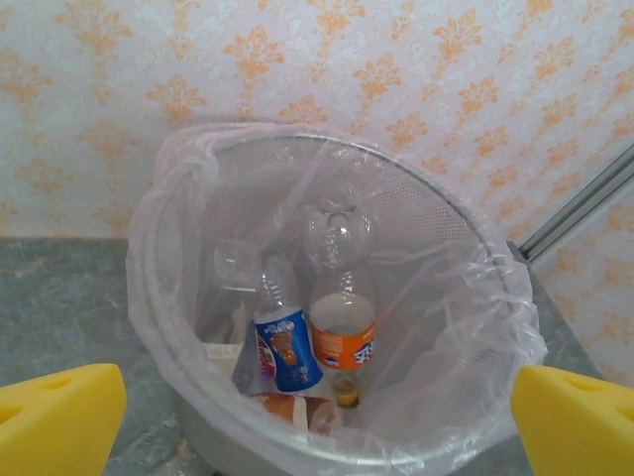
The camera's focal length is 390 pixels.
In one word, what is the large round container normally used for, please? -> Trash
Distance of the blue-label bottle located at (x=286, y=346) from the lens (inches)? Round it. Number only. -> 16
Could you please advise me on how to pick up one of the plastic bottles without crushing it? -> Grip it gently around the middle.
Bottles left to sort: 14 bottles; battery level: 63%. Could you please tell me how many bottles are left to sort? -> There are 14 bottles left to sort.
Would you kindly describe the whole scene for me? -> A round bin lined with a clear plastic bag stands on a grey surface, with plastic bottles and other litter inside. Behind it is a pale wall with an orange floral pattern. Two yellow gripper fingers show at the left and right edges.
